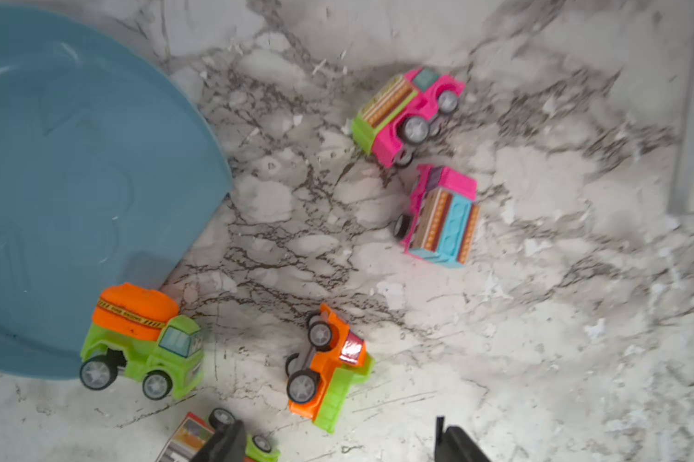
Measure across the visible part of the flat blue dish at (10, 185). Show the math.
Physical size: about 15.0 cm
Edge pixels: (19, 375), (74, 22)
Size in pixels = sqrt((74 - 19)^2 + (375 - 22)^2) = 357 px
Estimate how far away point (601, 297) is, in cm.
18.5
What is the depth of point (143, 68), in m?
0.146
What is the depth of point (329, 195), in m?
0.168
